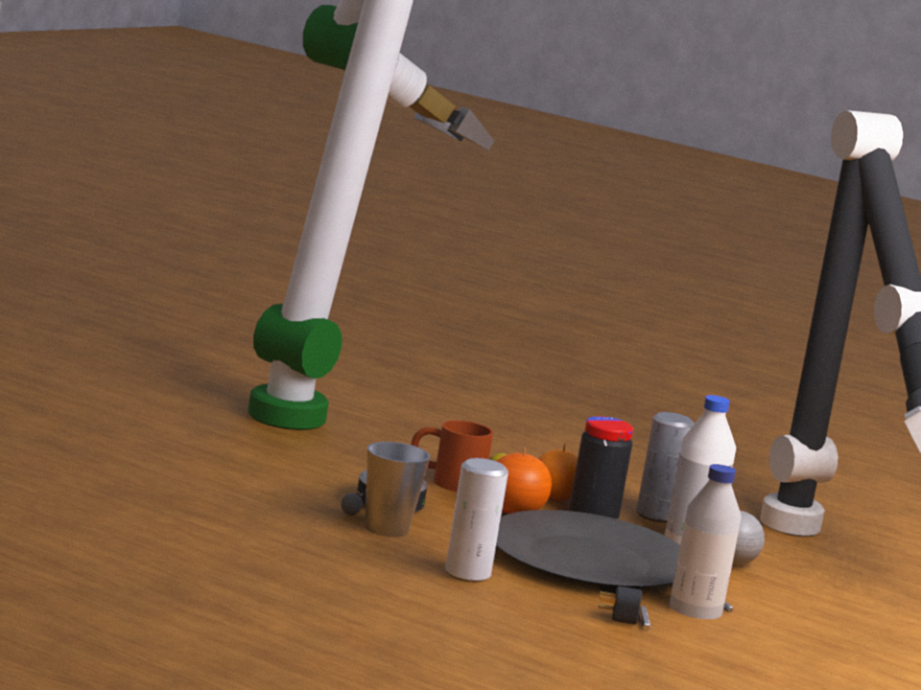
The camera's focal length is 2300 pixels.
Need depth of the jar at 602,467 from the camera. (Unit: centimetres) Roughly is fine.
=> 287 centimetres.
depth of the plate at 589,547
(Unit: centimetres) Roughly is fine.
=> 278 centimetres.
Looking at this photo, what's the depth of the surface at 423,482 in centimetres? Roughly is fine.
=> 283 centimetres.
Tell me the distance from the viewpoint to the ball at 351,504. (Unit: centimetres) Roughly is fine.
=> 276 centimetres.
i need the depth for the cup at 393,487
(Unit: centimetres) Roughly is fine.
=> 269 centimetres.
I'd like to know the distance between the surface at 395,453 and the jar at 602,467. (Unit: centimetres) Roughly is fine.
=> 28 centimetres.
